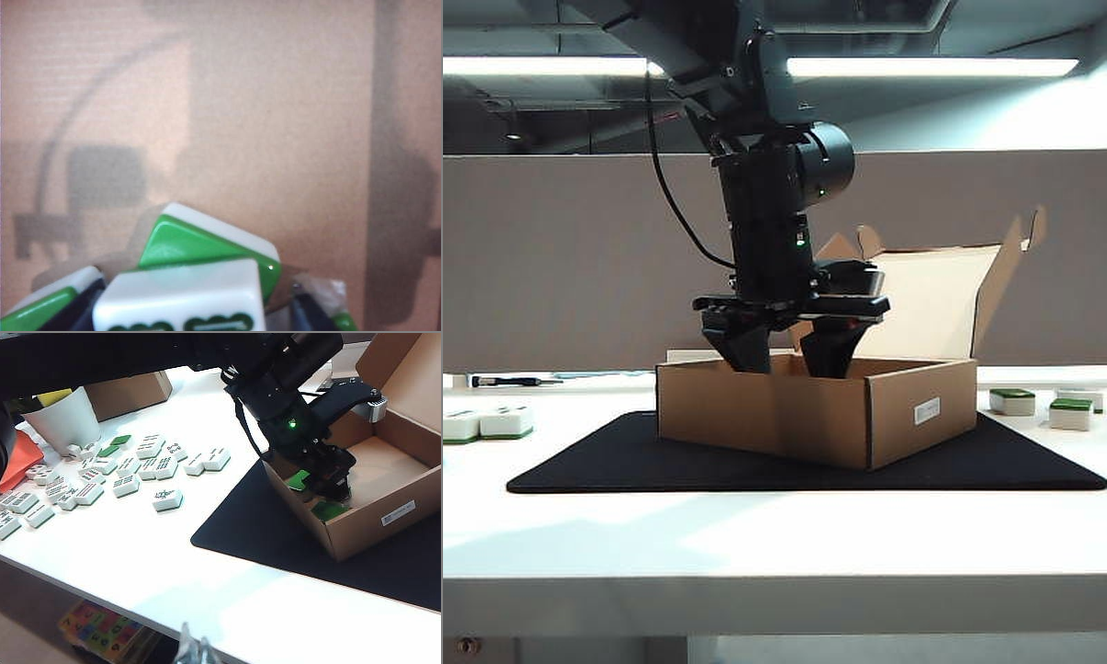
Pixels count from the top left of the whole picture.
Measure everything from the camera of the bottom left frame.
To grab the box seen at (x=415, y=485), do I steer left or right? The answer is right.
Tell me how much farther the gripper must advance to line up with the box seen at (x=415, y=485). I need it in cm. That'd be 32.8 centimeters.
